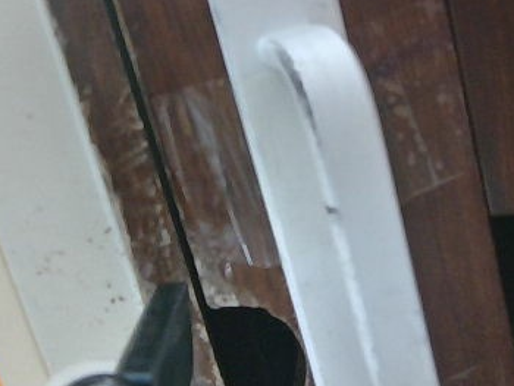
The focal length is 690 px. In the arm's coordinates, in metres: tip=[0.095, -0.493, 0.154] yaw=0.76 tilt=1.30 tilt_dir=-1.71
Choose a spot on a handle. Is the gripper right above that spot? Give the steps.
Handle: pixel (309, 113)
Spot straight below the gripper: (355, 291)
Error right in the picture: about -0.024 m
Error up in the picture: about 0.037 m
Picture right, in the arm's axes = (cos(yaw), sin(yaw)) = (cos(0.76), sin(0.76)) = (0.725, 0.689)
Picture up, in the arm's axes = (-sin(yaw), cos(yaw)) = (-0.689, 0.725)
Move = error right * picture right + error up * picture up = -0.024 * (0.725, 0.689) + 0.037 * (-0.689, 0.725) = (-0.043, 0.010) m
New position = tip + move = (0.095, -0.493) + (-0.043, 0.010) = (0.052, -0.483) m
Length of the move = sqrt((-0.043)^2 + 0.010^2) = 0.044 m
Lined up (within 0.02 m)? 0.044 >= 0.02, so no
